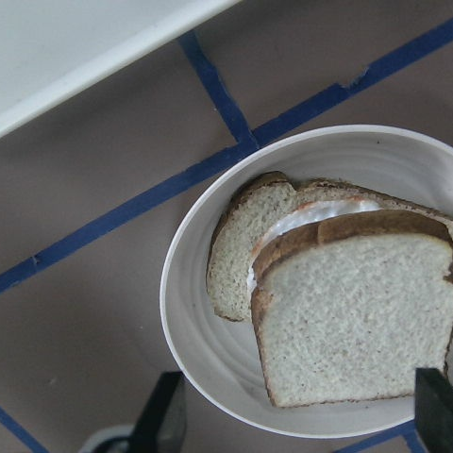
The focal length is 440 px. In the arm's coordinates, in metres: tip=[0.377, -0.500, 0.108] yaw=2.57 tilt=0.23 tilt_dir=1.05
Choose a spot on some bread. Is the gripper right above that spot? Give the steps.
Bread: at (356, 301)
Where the gripper would land: (287, 304)
Gap right in the image ≈ 0.033 m
Gap up in the image ≈ 0.000 m
Image right, in the arm's axes = (cos(yaw), sin(yaw)) = (cos(2.57), sin(2.57)) = (-0.841, 0.541)
Image up, in the arm's axes = (-sin(yaw), cos(yaw)) = (-0.541, -0.841)
Move = gap right × image right + gap up × image up = 0.033 × (-0.841, 0.541) + 0.000 × (-0.541, -0.841) = (-0.028, 0.018) m
Goal = tip + move = (0.377, -0.500) + (-0.028, 0.018) = (0.349, -0.482) m
Length of the move = √((-0.028)² + 0.018²) = 0.033 m
Lined up (within 0.02 m)? 0.033 ≥ 0.02, so no
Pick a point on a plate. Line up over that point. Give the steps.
Plate: at (405, 164)
Where the gripper would land: (287, 304)
Gap right in the image ≈ 0.062 m
Gap up in the image ≈ 0.060 m
Image right, in the arm's axes = (cos(yaw), sin(yaw)) = (cos(2.57), sin(2.57)) = (-0.841, 0.541)
Image up, in the arm's axes = (-sin(yaw), cos(yaw)) = (-0.541, -0.841)
Move = gap right × image right + gap up × image up = 0.062 × (-0.841, 0.541) + 0.060 × (-0.541, -0.841) = (-0.085, -0.017) m
Goal = tip + move = (0.377, -0.500) + (-0.085, -0.017) = (0.292, -0.517) m
Length of the move = √((-0.085)² + (-0.017)²) = 0.087 m
Already lined up (within 0.02 m)? 0.087 ≥ 0.02, so no
